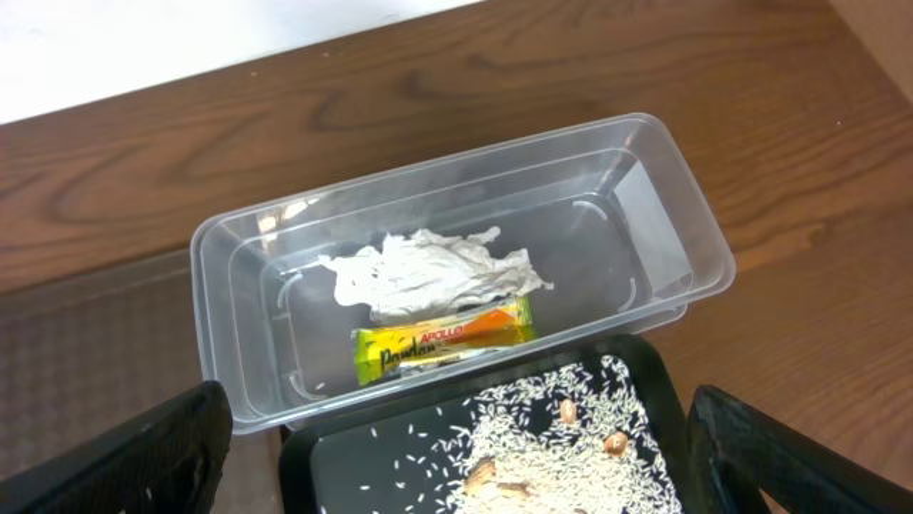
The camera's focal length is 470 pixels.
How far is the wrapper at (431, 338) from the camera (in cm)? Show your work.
Physical span ≈ 13.3 cm
Edges: (356, 359), (528, 312)
Span in the image = √((528 − 356)² + (359 − 312)²) = 178 px
Depth = focal length × physical span / span in the image = 470 × 13.3 / 178 = 35.1 cm
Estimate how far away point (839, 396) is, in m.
0.366
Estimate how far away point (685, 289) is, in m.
0.308
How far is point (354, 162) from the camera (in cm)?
42.2
